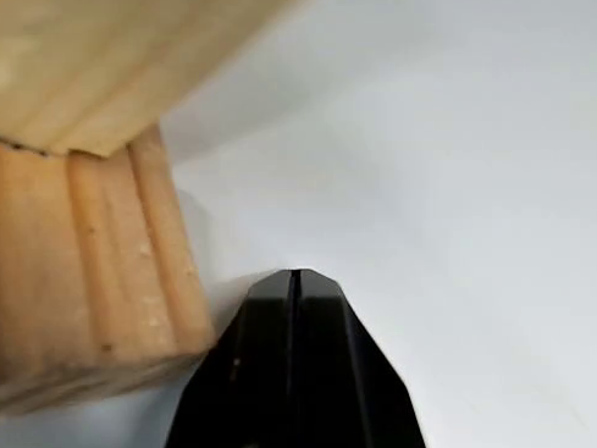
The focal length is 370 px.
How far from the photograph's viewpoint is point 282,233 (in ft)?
0.35

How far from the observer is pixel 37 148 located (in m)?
0.07

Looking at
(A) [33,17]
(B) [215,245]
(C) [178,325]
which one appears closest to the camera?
(A) [33,17]

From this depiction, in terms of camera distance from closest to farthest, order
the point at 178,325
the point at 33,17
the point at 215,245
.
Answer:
the point at 33,17 < the point at 178,325 < the point at 215,245

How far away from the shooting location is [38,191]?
0.204ft

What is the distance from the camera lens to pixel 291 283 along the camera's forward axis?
8.9 cm

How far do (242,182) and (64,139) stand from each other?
0.05 meters

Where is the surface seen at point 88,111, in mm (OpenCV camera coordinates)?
(-33, -18, 62)

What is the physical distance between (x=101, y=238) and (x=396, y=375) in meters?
0.06

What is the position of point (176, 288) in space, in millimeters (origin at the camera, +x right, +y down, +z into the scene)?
(-23, 12, 70)

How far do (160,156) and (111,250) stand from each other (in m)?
0.03

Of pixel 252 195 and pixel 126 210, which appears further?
pixel 252 195

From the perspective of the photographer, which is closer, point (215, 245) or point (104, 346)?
point (104, 346)

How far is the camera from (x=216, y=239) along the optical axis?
0.10 meters

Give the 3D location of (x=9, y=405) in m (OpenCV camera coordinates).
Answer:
(-0.050, 0.032, 0.062)

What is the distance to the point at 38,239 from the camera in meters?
0.06

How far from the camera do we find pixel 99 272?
6.2cm

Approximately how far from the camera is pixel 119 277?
6.4 centimetres

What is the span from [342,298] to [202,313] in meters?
0.03

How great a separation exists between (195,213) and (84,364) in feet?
0.17

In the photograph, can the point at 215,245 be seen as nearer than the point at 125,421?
No

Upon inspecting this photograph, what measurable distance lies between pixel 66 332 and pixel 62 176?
0.03 meters

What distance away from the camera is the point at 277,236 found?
0.344 feet
